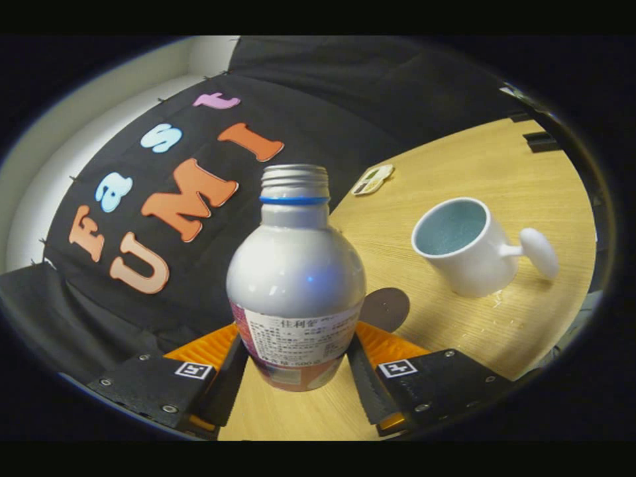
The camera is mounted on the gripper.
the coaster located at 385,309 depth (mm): 205
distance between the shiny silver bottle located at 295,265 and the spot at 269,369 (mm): 74
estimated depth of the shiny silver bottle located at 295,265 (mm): 79
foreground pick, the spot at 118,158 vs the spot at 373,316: spot at 373,316
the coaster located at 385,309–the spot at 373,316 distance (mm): 16
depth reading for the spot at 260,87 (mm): 609
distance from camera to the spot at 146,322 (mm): 613
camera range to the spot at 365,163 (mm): 741
